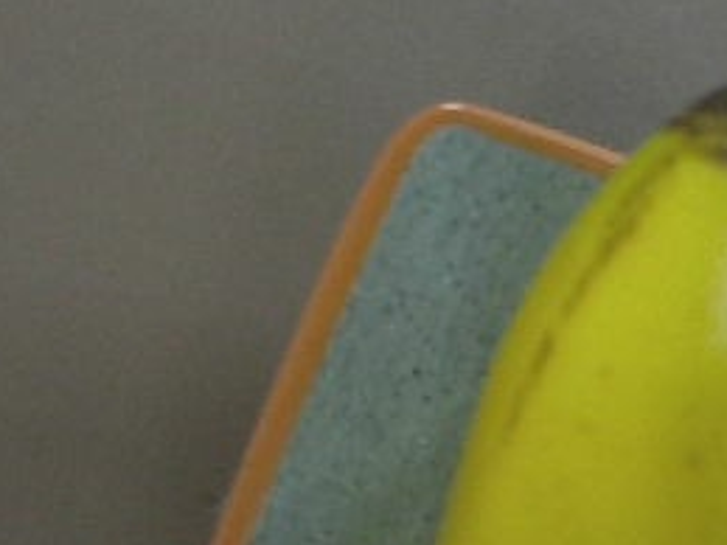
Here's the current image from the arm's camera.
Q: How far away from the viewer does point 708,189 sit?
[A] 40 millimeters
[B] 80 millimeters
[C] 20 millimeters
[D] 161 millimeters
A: D
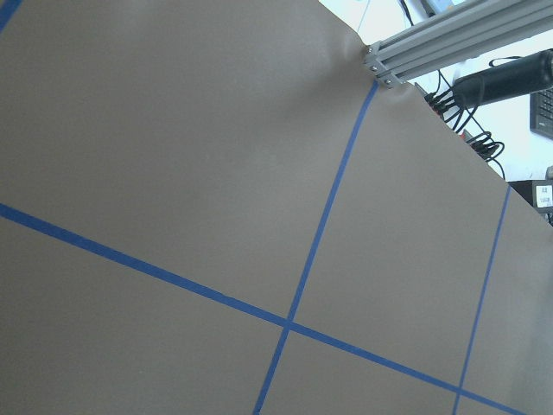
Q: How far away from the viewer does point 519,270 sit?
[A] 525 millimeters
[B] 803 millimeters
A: B
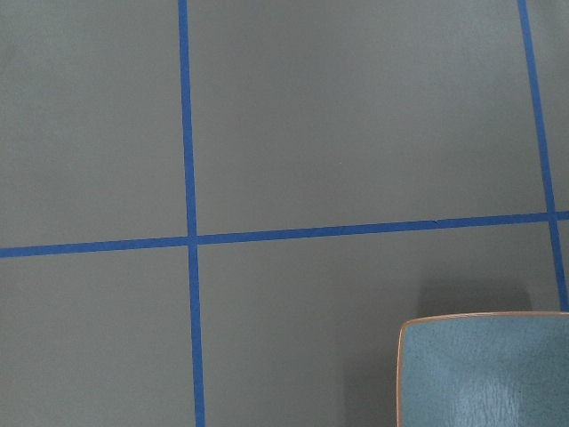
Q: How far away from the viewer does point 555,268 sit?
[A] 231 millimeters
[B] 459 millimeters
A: B
